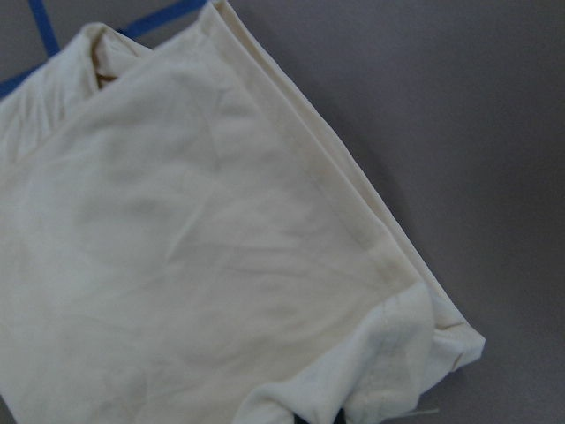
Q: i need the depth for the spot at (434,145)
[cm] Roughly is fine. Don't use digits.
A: Twenty-five centimetres
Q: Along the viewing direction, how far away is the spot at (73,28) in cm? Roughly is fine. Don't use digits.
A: Twenty-eight centimetres
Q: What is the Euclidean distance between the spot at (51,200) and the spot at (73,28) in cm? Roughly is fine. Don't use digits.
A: Twelve centimetres
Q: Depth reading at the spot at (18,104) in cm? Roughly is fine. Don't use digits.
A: Twenty-eight centimetres
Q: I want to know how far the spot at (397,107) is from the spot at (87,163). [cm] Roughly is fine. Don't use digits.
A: Twenty centimetres
